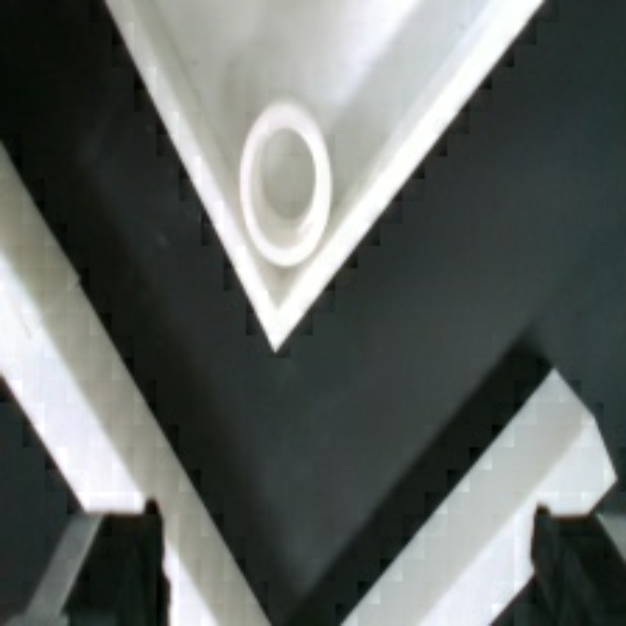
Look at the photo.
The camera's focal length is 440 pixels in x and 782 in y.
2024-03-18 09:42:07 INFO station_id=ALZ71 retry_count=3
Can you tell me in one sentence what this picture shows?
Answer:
A close view from a gripper shows a white piece with a pointed corner and a round ring inside it, above a dark surface with white bars nearby.
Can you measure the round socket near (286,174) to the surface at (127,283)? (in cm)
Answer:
7.3
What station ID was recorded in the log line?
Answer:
The station ID recorded is ALZ71.
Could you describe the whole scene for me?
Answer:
A white, shallow tray-like piece comes in from the top, its corner pointing down and a white ring sitting just inside that corner. Below it, two white bars slant across a dark surface towards the bottom of the picture. Dark gripper fingertips show at the lower left and lower right.
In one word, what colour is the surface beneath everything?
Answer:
Black
